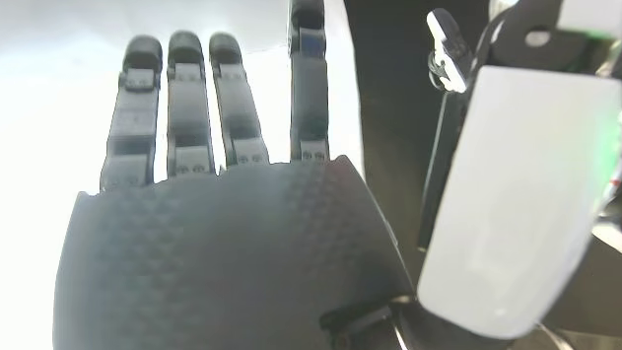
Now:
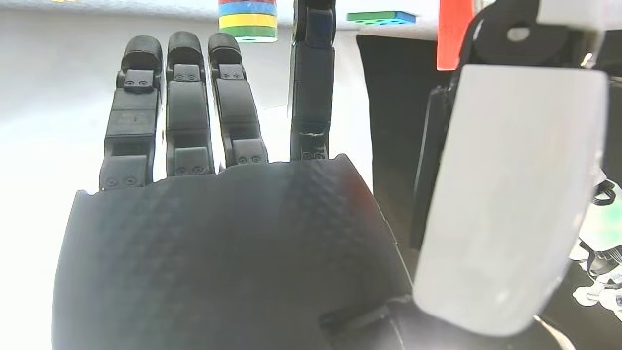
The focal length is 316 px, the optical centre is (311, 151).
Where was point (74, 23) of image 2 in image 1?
out of view
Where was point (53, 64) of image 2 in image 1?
[30, 0]
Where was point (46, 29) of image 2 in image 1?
out of view
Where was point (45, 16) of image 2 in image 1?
out of view
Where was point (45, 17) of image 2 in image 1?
out of view
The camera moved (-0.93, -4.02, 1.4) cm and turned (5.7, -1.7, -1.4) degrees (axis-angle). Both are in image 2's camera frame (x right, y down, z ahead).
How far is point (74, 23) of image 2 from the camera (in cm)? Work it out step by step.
Match in image 1: out of view, so can't triangulate
Depth by eye ≈ 30.8 cm
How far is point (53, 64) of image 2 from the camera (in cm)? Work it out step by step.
Match in image 1: (30, 0)
Lens distortion: too large to triangulate
Depth by eye ≈ 30.3 cm
